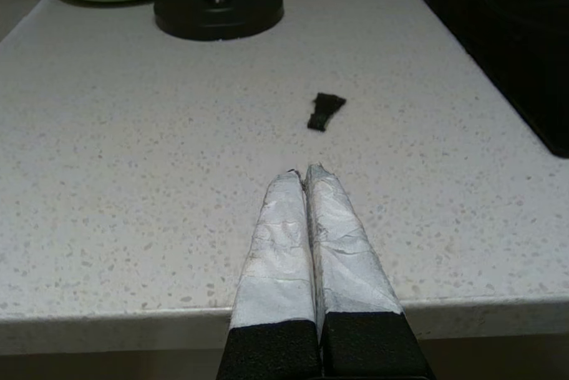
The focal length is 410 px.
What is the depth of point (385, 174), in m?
0.253
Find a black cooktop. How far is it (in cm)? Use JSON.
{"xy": [561, 32], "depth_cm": 38.1}
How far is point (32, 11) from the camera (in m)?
0.455
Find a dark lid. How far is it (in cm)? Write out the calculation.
Pixel: (217, 9)
Opposite edges: (155, 13), (282, 5)
Size in the image = sqrt((282 - 155)^2 + (13 - 5)^2) = 127 px
True size: about 13.1 cm
Distance from the camera = focal length * true size / size in the image = 410 * 13.1 / 127 = 42.3 cm
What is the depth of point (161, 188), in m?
0.251
